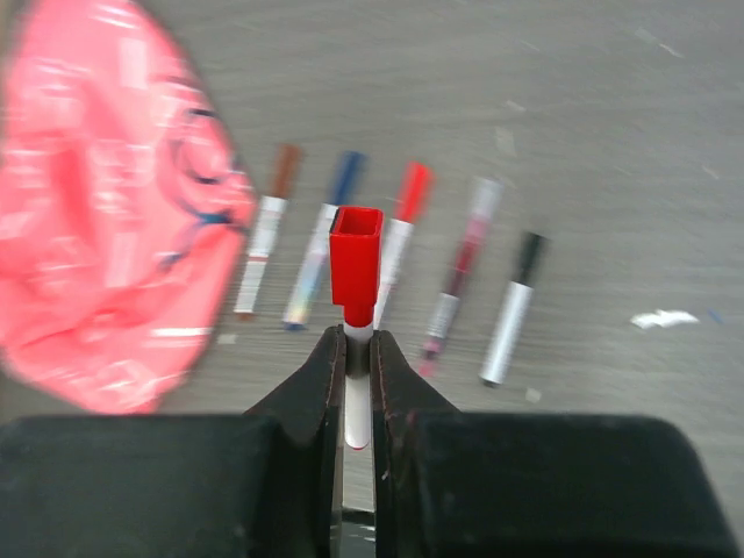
Before I do anything, I need to know how wide the red pen cap at 357,226 is.
=> 1.2 cm
